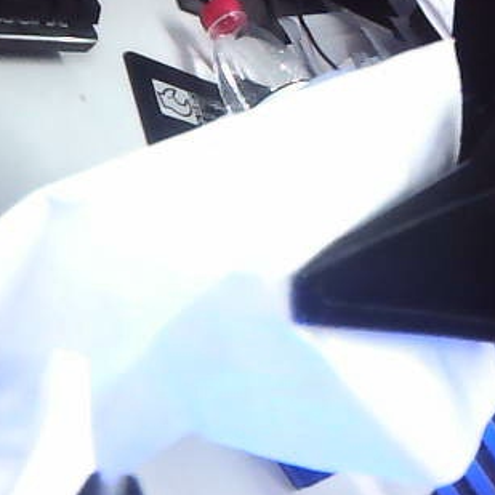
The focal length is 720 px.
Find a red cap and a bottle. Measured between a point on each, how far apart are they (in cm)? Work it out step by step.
Red cap: at (226, 8), depth ≈ 52.6 cm
Bottle: at (255, 64), depth ≈ 55.2 cm
Difference across the image ≈ 4.3 cm
Depth difference = 55.2 − 52.6 = 2.6 cm
Straight-line distance = √(difference across the image² + depth difference²) = √(4.3² + 2.6²) = 5.0 cm
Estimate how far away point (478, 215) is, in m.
0.155
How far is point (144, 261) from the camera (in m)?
0.135
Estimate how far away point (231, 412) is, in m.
0.161
